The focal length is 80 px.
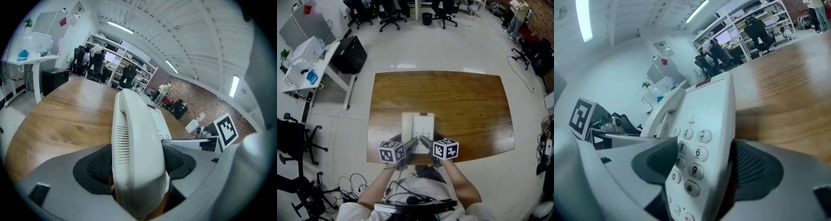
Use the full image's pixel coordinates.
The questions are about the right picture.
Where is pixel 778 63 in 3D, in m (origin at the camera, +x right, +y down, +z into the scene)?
(0.268, -0.141, 0.154)

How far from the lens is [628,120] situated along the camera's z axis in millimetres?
1520

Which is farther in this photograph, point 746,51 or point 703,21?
point 703,21

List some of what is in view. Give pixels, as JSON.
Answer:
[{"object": "keypad", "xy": [689, 159]}]

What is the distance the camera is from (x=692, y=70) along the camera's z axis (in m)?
2.84

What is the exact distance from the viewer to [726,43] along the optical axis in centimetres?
205.8

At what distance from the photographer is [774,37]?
87.1 cm

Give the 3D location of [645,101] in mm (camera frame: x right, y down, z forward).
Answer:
(-750, -124, 1277)

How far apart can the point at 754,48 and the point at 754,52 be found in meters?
0.18

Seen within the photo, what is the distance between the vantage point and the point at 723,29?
6.491ft

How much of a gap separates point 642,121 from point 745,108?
2168 mm

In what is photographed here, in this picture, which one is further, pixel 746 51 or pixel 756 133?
pixel 746 51

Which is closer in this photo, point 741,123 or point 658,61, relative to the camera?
point 741,123

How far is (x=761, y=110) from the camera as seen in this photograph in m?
0.13

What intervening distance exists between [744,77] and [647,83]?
5.161 feet

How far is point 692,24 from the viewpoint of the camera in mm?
2704

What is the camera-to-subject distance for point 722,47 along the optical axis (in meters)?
1.63

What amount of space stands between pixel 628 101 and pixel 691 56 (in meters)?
2.73
